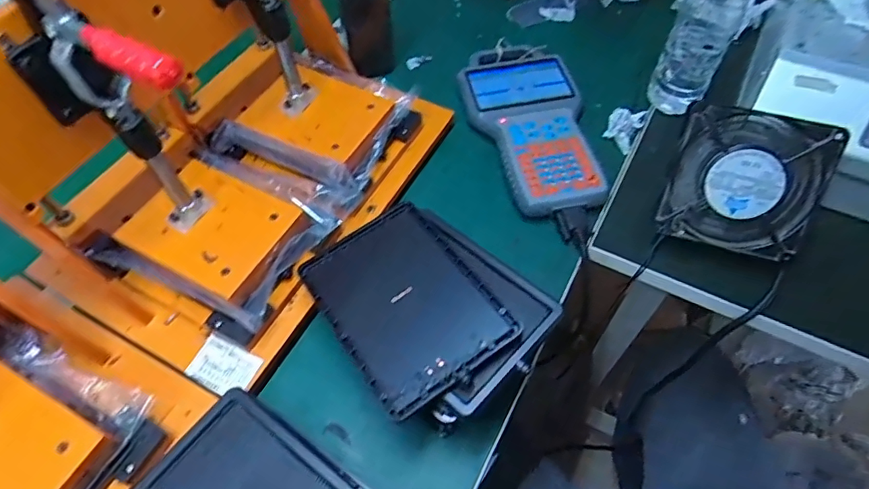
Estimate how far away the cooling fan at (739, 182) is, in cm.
44.5
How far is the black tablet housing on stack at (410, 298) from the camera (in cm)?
40.8
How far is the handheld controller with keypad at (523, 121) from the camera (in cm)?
57.2
